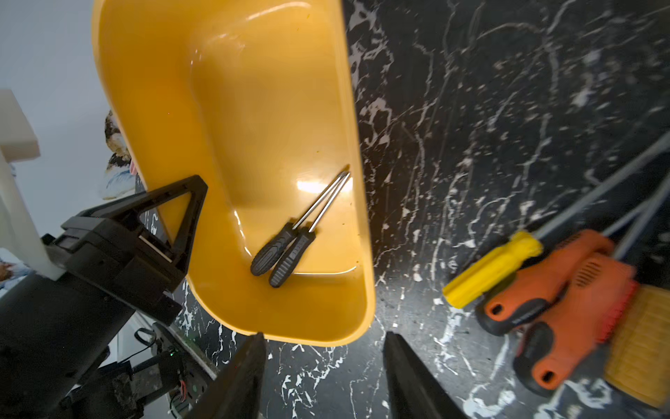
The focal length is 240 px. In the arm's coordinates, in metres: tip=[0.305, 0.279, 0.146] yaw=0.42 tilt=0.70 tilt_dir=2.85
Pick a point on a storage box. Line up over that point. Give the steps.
Storage box: at (145, 90)
Spot straight below the gripper: (409, 270)
Error right in the image ≈ -0.161 m
Error up in the image ≈ 0.132 m
Image right, in the arm's axes = (cos(yaw), sin(yaw)) = (cos(0.42), sin(0.42)) = (0.913, 0.408)
Image up, in the arm's axes = (-sin(yaw), cos(yaw)) = (-0.408, 0.913)
Move = error right × image right + error up × image up = -0.161 × (0.913, 0.408) + 0.132 × (-0.408, 0.913) = (-0.201, 0.055) m
New position = tip + move = (0.305, 0.279) + (-0.201, 0.055) = (0.104, 0.334) m
Length of the move = √((-0.201)² + 0.055²) = 0.208 m
Lined up before the move (within 0.02 m)? 0.208 ≥ 0.02, so no
